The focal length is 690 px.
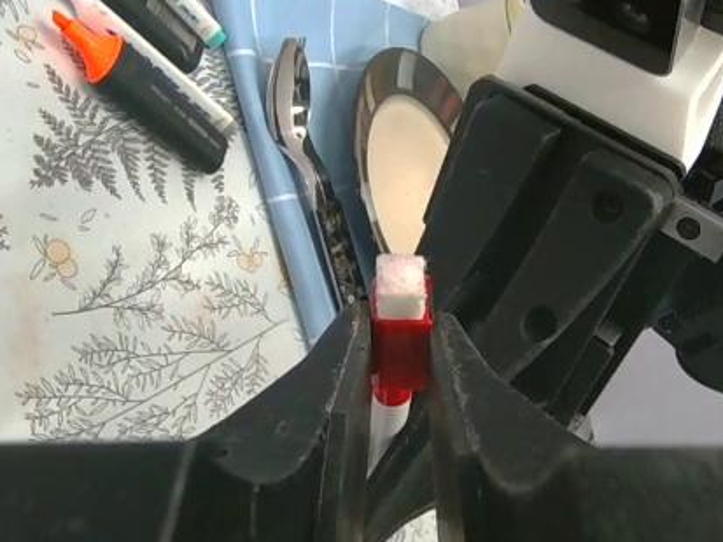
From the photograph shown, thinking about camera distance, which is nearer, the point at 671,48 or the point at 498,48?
the point at 671,48

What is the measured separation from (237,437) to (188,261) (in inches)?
10.27

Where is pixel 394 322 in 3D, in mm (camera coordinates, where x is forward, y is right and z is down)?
(130, 6, 10)

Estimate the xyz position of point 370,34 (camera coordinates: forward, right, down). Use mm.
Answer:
(507, 7, -177)

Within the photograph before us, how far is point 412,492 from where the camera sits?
17.3 cm

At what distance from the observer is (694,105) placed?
15.8 cm

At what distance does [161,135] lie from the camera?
0.33 m

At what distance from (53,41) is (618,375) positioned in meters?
0.66

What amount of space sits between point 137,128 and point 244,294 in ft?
0.32

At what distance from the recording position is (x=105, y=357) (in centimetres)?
28.8

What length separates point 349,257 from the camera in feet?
1.39

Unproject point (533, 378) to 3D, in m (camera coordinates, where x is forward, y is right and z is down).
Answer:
(0.188, 0.048, 0.030)

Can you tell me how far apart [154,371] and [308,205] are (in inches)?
5.64

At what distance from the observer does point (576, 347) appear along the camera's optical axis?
0.590 feet

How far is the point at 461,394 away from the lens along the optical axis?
0.10 m

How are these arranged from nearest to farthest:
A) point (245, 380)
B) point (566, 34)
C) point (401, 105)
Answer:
1. point (566, 34)
2. point (245, 380)
3. point (401, 105)

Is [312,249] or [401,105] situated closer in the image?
[312,249]

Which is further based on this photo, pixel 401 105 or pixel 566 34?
pixel 401 105

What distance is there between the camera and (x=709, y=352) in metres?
0.25

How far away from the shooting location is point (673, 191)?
6.12 inches

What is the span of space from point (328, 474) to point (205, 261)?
281mm

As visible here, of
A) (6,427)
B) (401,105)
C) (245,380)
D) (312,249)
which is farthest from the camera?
(401,105)

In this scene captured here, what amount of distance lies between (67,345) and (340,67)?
0.28m
